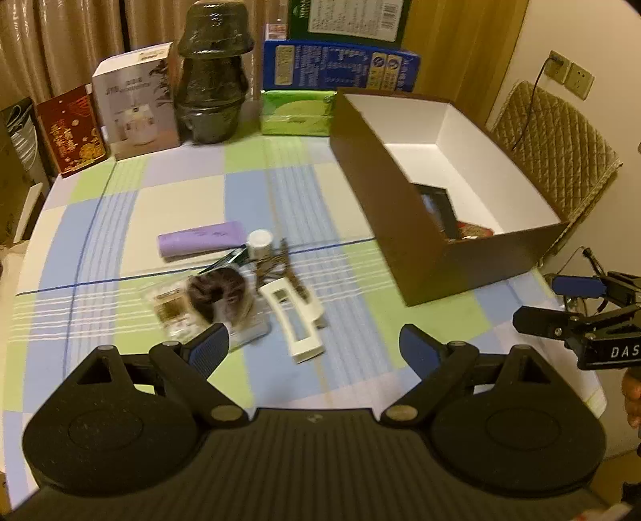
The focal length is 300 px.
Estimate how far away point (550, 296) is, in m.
0.363
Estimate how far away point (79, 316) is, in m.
0.275
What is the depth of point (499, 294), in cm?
35.9
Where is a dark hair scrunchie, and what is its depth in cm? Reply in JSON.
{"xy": [216, 293], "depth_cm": 25.7}
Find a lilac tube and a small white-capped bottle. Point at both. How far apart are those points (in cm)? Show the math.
Lilac tube: at (200, 243), depth ~ 34.1 cm
Small white-capped bottle: at (259, 245), depth ~ 32.0 cm
Offset in the image plane ~ 7.7 cm
Depth offset = 34.1 - 32.0 = 2.1 cm
Straight-line distance = sqrt(offset in the image plane**2 + depth offset**2) = sqrt(7.7**2 + 2.1**2) = 8.0 cm
